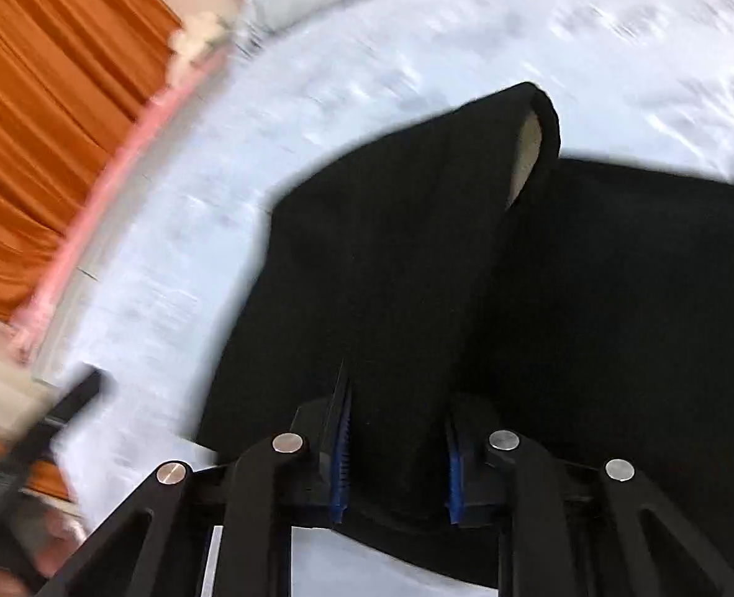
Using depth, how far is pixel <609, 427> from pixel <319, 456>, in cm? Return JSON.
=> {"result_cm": 12}
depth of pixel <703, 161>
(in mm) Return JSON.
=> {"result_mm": 150}
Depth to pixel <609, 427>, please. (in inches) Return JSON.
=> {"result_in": 5}
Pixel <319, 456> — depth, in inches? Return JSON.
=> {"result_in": 3}
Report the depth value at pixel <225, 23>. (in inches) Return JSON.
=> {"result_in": 65}
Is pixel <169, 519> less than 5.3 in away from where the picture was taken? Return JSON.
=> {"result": true}
